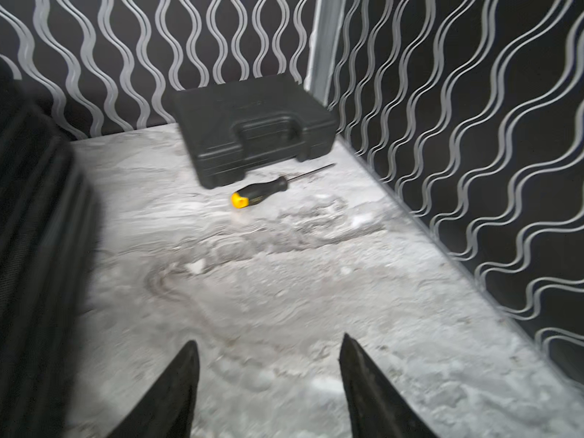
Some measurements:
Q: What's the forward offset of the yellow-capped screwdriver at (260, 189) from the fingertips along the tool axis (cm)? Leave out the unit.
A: 26.2
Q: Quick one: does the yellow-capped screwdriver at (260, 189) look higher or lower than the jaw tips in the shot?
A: higher
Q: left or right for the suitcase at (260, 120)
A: left
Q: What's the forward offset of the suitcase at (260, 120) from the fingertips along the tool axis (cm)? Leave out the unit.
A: 34.3
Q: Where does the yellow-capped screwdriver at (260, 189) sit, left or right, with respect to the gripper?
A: left
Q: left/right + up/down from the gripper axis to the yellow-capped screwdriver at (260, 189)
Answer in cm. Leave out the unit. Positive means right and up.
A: -2.4, -3.5
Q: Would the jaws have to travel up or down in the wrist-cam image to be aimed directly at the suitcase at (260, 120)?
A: up
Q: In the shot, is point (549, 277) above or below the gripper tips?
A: above
